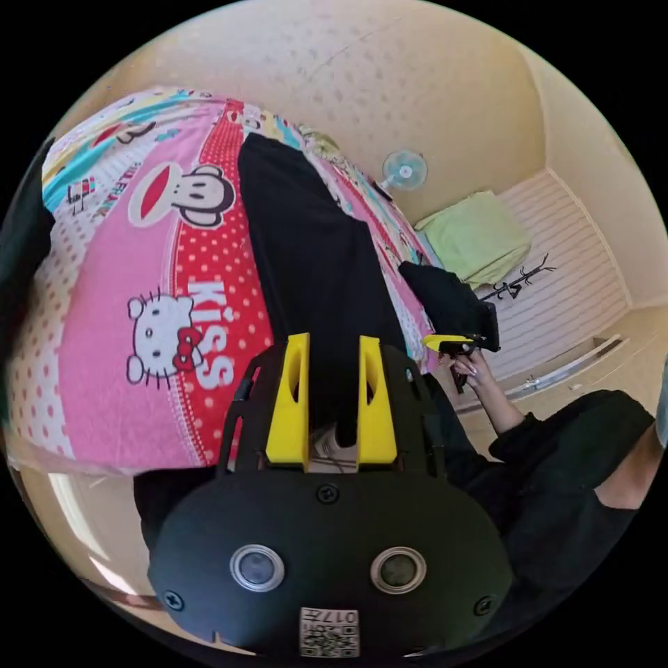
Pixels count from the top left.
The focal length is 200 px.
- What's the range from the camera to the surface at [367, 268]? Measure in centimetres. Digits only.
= 43.6
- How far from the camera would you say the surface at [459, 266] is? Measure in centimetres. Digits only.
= 194.8
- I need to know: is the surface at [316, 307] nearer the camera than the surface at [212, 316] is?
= Nope.
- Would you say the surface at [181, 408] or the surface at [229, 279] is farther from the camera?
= surface at [229, 279]
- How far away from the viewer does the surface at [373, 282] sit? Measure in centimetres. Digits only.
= 43.3
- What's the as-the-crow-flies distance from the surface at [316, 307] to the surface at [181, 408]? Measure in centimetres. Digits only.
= 22.7
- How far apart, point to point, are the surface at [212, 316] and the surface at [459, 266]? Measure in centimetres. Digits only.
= 252.4
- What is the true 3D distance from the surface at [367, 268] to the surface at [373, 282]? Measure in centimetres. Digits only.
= 3.5
